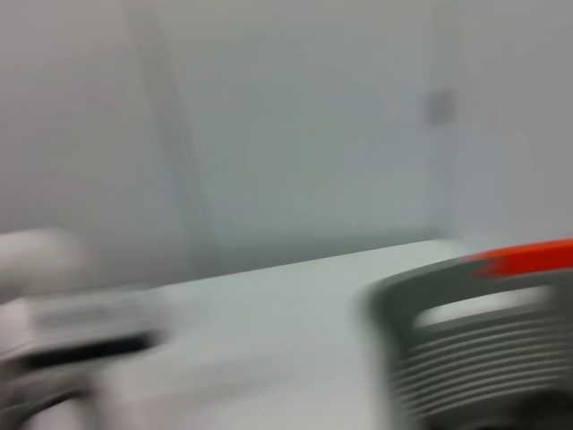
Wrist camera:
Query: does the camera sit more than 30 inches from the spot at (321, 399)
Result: no
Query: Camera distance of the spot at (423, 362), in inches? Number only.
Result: 18.6
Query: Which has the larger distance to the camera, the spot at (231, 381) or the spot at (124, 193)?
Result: spot at (124, 193)
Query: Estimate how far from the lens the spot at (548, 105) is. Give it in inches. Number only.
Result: 23.6
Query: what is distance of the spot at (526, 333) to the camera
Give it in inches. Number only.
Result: 19.2
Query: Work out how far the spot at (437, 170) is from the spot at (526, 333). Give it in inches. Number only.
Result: 13.6
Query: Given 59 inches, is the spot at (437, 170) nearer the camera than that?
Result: yes
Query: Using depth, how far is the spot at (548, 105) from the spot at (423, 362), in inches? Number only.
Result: 12.8
